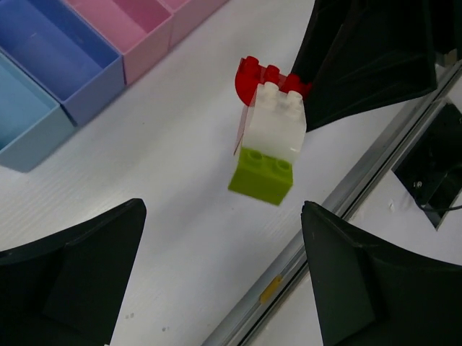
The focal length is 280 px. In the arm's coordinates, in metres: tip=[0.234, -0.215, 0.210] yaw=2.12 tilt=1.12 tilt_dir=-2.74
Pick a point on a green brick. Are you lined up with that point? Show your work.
Green brick: pixel (262, 176)
Where the gripper would land if lowered straight down: (176, 223)
Offset right in the image ≈ 0.020 m
Offset up in the image ≈ 0.016 m
Image right, in the arm's axes = (cos(yaw), sin(yaw)) = (cos(2.12), sin(2.12)) = (-0.522, 0.853)
Image up, in the arm's axes = (-sin(yaw), cos(yaw)) = (-0.853, -0.522)
Move = offset right · image right + offset up · image up = 0.020 · (-0.522, 0.853) + 0.016 · (-0.853, -0.522) = (-0.024, 0.009) m
Target = tip + move = (0.234, -0.215) + (-0.024, 0.009) = (0.210, -0.206) m
Distance to move = √((-0.024)² + 0.009²) = 0.026 m
Lined up (within 0.02 m)? 0.026 ≥ 0.02, so no
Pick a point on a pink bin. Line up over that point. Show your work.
Pink bin: pixel (137, 27)
Where the gripper would land if lowered straight down: (176, 223)
Offset right in the image ≈ -0.062 m
Offset up in the image ≈ 0.240 m
Image right, in the arm's axes = (cos(yaw), sin(yaw)) = (cos(2.12), sin(2.12)) = (-0.522, 0.853)
Image up, in the arm's axes = (-sin(yaw), cos(yaw)) = (-0.853, -0.522)
Move = offset right · image right + offset up · image up = -0.062 · (-0.522, 0.853) + 0.240 · (-0.853, -0.522) = (-0.172, -0.178) m
Target = tip + move = (0.234, -0.215) + (-0.172, -0.178) = (0.062, -0.393) m
Distance to move = √((-0.172)² + (-0.178)²) = 0.248 m
Lined up before the move (within 0.02 m)? 0.248 ≥ 0.02, so no
